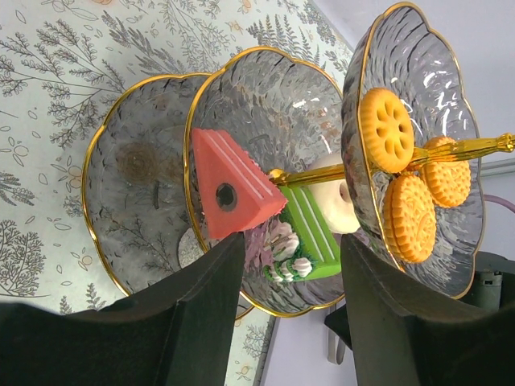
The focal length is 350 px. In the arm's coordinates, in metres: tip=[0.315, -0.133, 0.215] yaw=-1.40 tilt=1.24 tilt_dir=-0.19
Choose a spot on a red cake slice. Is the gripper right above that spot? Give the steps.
Red cake slice: pixel (241, 196)
Spot straight below the gripper: (119, 255)
Error right in the picture ~ 0.015 m
Error up in the picture ~ 0.031 m
Picture right, in the arm's axes = (cos(yaw), sin(yaw)) = (cos(-1.40), sin(-1.40)) = (0.170, -0.985)
Picture up, in the arm's axes = (-sin(yaw), cos(yaw)) = (0.985, 0.170)
Move = error right * picture right + error up * picture up = 0.015 * (0.170, -0.985) + 0.031 * (0.985, 0.170) = (0.033, -0.010) m
New position = tip + move = (0.315, -0.133) + (0.033, -0.010) = (0.348, -0.143) m
Distance to move = sqrt(0.033**2 + (-0.010)**2) = 0.034 m
Lined up (within 0.02 m)? 0.034 >= 0.02, so no
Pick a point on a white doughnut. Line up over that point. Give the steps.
White doughnut: pixel (331, 192)
Spot straight below the gripper: (119, 255)
Error right in the picture ~ 0.108 m
Error up in the picture ~ 0.049 m
Picture right, in the arm's axes = (cos(yaw), sin(yaw)) = (cos(-1.40), sin(-1.40)) = (0.170, -0.985)
Picture up, in the arm's axes = (-sin(yaw), cos(yaw)) = (0.985, 0.170)
Move = error right * picture right + error up * picture up = 0.108 * (0.170, -0.985) + 0.049 * (0.985, 0.170) = (0.067, -0.098) m
New position = tip + move = (0.315, -0.133) + (0.067, -0.098) = (0.382, -0.231) m
Distance to move = sqrt(0.067**2 + (-0.098)**2) = 0.119 m
Already lined up (within 0.02 m)? 0.119 >= 0.02, so no
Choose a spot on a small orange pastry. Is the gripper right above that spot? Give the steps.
Small orange pastry: pixel (445, 176)
Spot straight below the gripper: (119, 255)
Error right in the picture ~ 0.107 m
Error up in the picture ~ 0.045 m
Picture right, in the arm's axes = (cos(yaw), sin(yaw)) = (cos(-1.40), sin(-1.40)) = (0.170, -0.985)
Picture up, in the arm's axes = (-sin(yaw), cos(yaw)) = (0.985, 0.170)
Move = error right * picture right + error up * picture up = 0.107 * (0.170, -0.985) + 0.045 * (0.985, 0.170) = (0.063, -0.098) m
New position = tip + move = (0.315, -0.133) + (0.063, -0.098) = (0.378, -0.231) m
Distance to move = sqrt(0.063**2 + (-0.098)**2) = 0.117 m
Lined up (within 0.02 m)? 0.117 >= 0.02, so no
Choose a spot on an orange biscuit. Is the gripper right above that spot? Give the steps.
Orange biscuit: pixel (385, 120)
Spot straight below the gripper: (119, 255)
Error right in the picture ~ 0.042 m
Error up in the picture ~ 0.062 m
Picture right, in the arm's axes = (cos(yaw), sin(yaw)) = (cos(-1.40), sin(-1.40)) = (0.170, -0.985)
Picture up, in the arm's axes = (-sin(yaw), cos(yaw)) = (0.985, 0.170)
Move = error right * picture right + error up * picture up = 0.042 * (0.170, -0.985) + 0.062 * (0.985, 0.170) = (0.068, -0.031) m
New position = tip + move = (0.315, -0.133) + (0.068, -0.031) = (0.383, -0.164) m
Distance to move = sqrt(0.068**2 + (-0.031)**2) = 0.075 m
Lined up (within 0.02 m)? 0.075 >= 0.02, so no
